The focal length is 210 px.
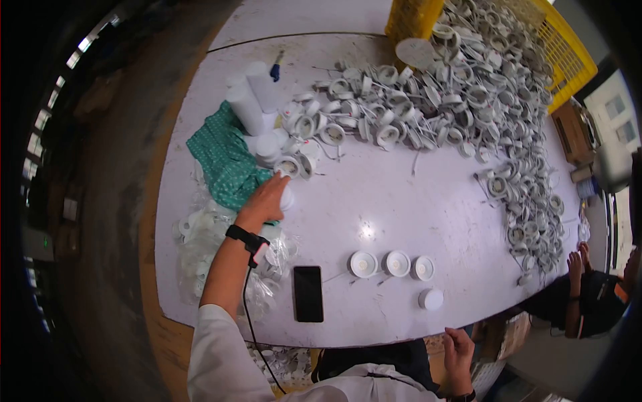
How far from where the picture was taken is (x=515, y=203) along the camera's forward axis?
1.796ft

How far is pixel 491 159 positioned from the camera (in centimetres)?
59.4

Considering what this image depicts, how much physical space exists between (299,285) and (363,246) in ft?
0.664

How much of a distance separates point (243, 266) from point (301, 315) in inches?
10.29

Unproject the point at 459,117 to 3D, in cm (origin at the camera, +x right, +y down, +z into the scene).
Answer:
(43.6, -28.6, 56.7)

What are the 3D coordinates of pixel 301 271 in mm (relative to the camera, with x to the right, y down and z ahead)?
(-82, 188, 521)

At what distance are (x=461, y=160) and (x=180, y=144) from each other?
3.354ft

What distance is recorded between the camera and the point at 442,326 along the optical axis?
493 millimetres

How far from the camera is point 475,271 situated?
1.744 feet

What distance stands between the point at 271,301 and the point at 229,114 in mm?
631

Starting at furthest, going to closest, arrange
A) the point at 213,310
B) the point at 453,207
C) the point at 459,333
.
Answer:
the point at 453,207 → the point at 459,333 → the point at 213,310

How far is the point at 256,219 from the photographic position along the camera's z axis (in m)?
0.386

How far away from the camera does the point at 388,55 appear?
718mm

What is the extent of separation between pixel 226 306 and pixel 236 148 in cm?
47.1

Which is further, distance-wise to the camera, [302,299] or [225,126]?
[225,126]

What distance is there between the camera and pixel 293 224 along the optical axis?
55.5 cm

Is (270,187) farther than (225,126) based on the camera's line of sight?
No

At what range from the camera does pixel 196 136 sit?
604mm

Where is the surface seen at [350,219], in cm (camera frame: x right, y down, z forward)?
(4.7, 5.2, 56.2)

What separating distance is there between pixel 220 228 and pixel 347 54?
0.796 metres

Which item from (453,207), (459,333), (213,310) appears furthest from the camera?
(453,207)

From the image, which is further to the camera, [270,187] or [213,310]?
[270,187]

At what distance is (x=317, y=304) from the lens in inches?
19.80
